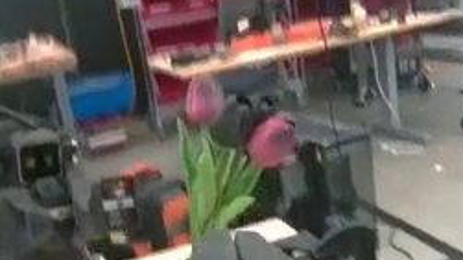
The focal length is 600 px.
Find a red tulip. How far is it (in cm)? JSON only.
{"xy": [273, 139], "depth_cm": 48.0}
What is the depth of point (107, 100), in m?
4.421
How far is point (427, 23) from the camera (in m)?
3.500
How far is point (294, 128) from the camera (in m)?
0.484
